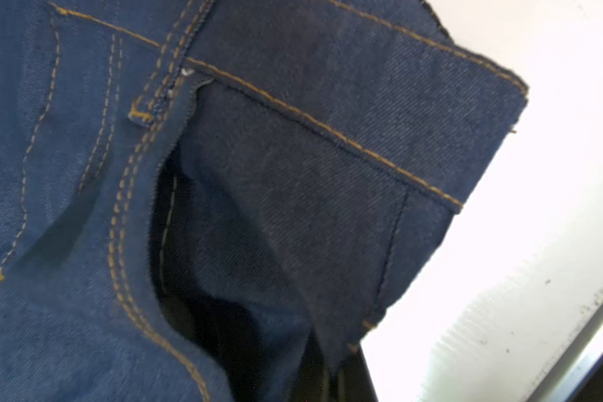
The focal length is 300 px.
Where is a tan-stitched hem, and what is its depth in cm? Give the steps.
Pixel: (293, 110)
Opposite edges: (196, 59), (462, 203)
Size in the image = √((462 - 196)² + (203 - 59)²) = 302 px
True size ≈ 10.1 cm
Distance = focal length × true size / size in the image = 300 × 10.1 / 302 = 10.0 cm
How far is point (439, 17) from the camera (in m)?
0.120
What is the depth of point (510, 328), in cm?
12.9
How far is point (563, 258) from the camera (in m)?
0.122
